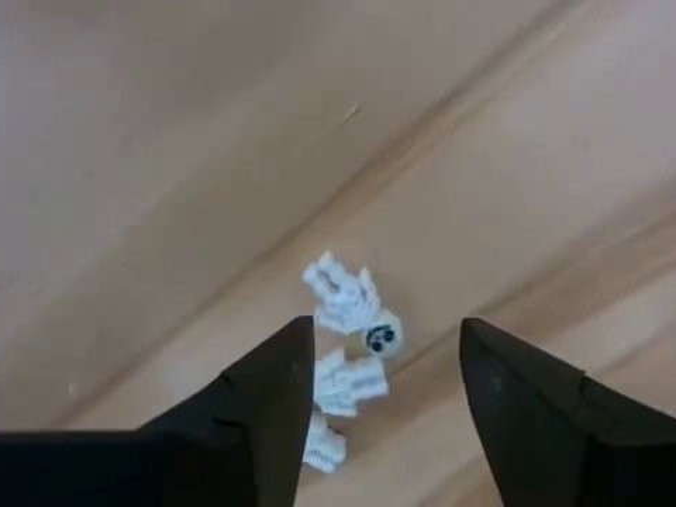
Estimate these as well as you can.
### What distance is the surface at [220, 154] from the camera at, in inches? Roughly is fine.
5 inches

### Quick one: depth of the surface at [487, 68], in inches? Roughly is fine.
5 inches

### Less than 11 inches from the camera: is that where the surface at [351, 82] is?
Yes

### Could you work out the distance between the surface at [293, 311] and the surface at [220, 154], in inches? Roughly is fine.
2 inches

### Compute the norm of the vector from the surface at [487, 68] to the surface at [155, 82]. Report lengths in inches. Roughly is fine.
3 inches

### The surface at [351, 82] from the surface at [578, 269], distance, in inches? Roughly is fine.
3 inches

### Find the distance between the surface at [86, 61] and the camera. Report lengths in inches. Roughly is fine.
5 inches

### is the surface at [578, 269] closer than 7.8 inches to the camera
Yes

